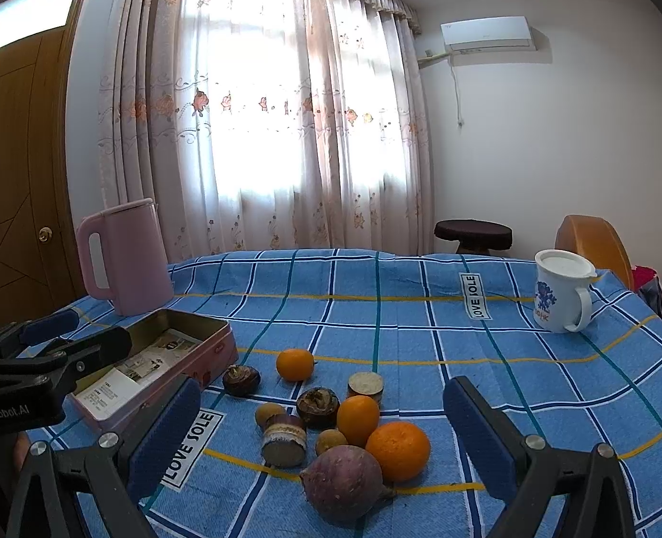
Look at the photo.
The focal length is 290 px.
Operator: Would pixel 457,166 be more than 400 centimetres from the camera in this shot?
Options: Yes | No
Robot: No
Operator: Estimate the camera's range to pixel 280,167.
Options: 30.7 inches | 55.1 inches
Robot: 55.1 inches
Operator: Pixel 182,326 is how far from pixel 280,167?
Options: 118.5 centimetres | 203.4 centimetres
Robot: 118.5 centimetres
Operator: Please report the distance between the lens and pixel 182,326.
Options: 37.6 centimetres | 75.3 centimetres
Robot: 37.6 centimetres
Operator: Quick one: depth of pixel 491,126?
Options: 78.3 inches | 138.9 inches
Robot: 78.3 inches
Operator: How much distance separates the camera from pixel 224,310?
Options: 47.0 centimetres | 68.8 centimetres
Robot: 47.0 centimetres
